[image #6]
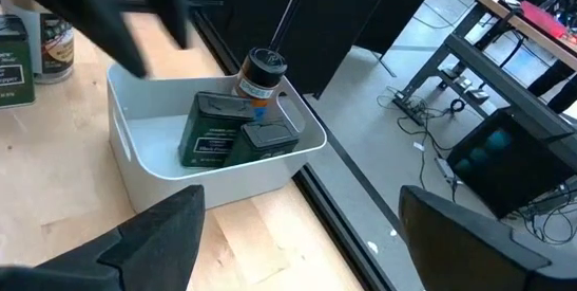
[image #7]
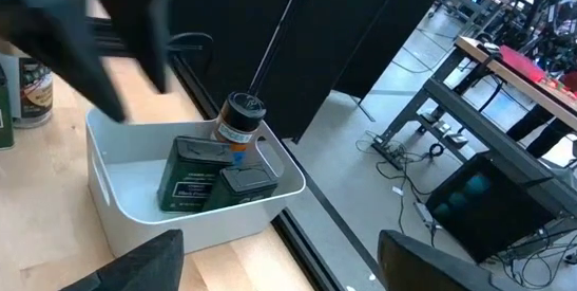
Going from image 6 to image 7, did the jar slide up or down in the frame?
Down

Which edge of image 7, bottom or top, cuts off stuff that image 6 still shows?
Bottom

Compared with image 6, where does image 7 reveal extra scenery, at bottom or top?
Top

